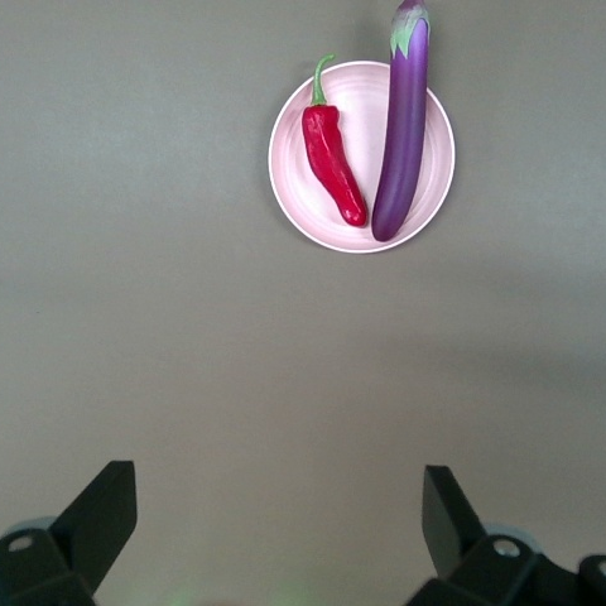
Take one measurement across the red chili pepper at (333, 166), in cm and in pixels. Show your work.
True size ≈ 15.0 cm
Edge pixels: (314, 77), (346, 222)
Size in the image = √((346 - 314)² + (222 - 77)²) = 148 px
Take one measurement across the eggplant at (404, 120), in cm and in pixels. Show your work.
True size ≈ 3.6 cm
Edge pixels: (388, 119), (424, 123)
Size in the image = √((424 - 388)² + (123 - 119)²) = 36 px
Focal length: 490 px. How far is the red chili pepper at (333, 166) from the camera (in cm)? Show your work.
Depth = focal length × true size / size in the image = 490 × 15.0 / 148 = 49.7 cm
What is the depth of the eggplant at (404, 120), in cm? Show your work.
Depth = focal length × true size / size in the image = 490 × 3.6 / 36 = 49.0 cm
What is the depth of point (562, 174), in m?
0.537
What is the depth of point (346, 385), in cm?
60.2
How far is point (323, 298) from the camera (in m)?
0.580
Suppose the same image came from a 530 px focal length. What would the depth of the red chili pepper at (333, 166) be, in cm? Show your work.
Depth = focal length × true size / size in the image = 530 × 15.0 / 148 = 53.7 cm
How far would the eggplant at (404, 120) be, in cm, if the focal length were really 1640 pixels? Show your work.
Depth = focal length × true size / size in the image = 1640 × 3.6 / 36 = 164.0 cm
